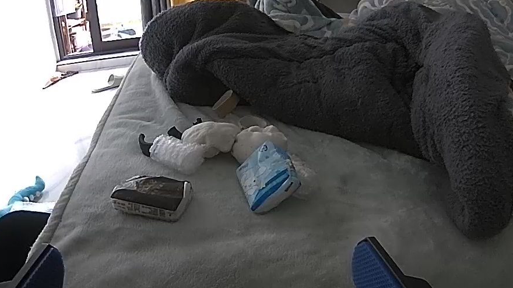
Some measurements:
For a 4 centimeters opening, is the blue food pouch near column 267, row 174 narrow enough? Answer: No.
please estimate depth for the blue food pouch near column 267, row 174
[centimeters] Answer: About 36 centimeters.
